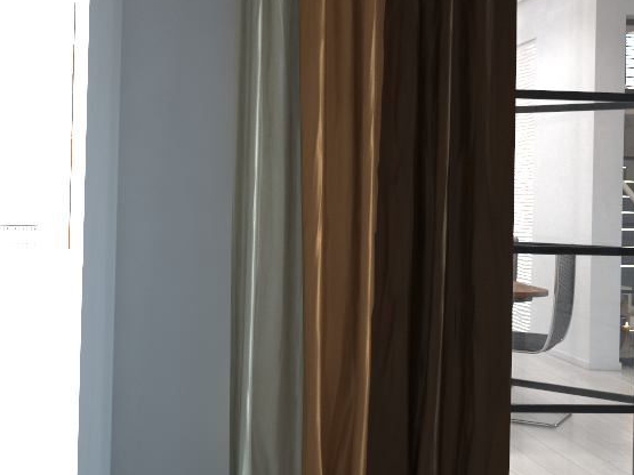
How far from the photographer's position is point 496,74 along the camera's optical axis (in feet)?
9.80

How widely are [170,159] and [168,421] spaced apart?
78 centimetres

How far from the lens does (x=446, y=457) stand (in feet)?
9.94

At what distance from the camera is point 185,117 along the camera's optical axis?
300cm

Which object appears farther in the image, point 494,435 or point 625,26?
point 625,26

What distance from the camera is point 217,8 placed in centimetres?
300

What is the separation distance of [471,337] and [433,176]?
1.59 feet

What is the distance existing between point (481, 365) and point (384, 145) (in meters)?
0.70

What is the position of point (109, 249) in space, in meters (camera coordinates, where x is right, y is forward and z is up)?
(-0.51, 2.45, -0.03)

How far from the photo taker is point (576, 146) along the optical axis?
3429 millimetres

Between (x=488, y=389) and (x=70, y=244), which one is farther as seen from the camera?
(x=70, y=244)

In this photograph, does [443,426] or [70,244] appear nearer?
[443,426]

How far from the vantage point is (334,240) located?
9.85 feet

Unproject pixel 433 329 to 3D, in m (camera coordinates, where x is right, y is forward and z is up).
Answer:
(0.33, 2.98, -0.26)

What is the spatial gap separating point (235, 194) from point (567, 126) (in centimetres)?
118

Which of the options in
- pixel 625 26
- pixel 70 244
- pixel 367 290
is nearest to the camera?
pixel 367 290

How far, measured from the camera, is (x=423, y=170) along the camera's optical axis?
305cm

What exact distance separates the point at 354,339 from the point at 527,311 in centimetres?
70

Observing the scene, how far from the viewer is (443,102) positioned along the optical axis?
9.72 ft

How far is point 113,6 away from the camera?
7.67 feet

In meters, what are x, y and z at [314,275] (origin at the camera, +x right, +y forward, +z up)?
(-0.01, 2.94, -0.11)

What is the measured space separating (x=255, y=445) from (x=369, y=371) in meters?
0.40

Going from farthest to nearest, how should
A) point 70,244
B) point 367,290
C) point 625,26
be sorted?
1. point 70,244
2. point 625,26
3. point 367,290
